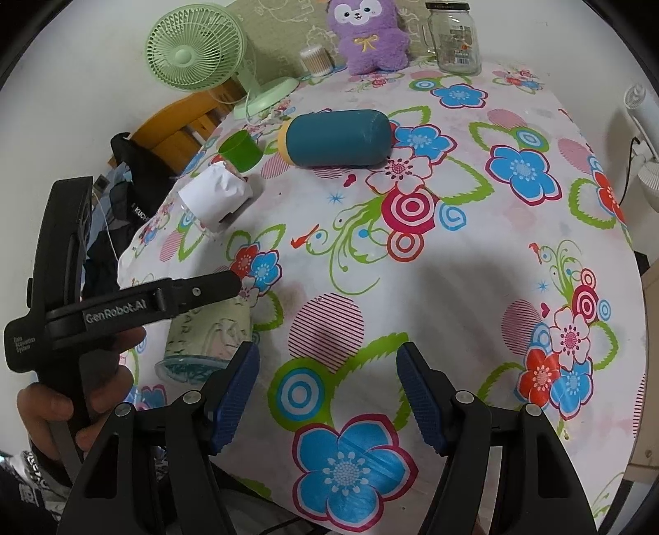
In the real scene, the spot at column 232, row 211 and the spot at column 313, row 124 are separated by 0.133 m, point to point.
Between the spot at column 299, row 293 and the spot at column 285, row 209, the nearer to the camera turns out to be the spot at column 299, row 293.
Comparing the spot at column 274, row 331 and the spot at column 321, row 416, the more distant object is the spot at column 274, row 331.
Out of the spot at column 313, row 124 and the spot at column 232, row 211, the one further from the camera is the spot at column 232, row 211.
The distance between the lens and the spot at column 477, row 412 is 0.064 m.
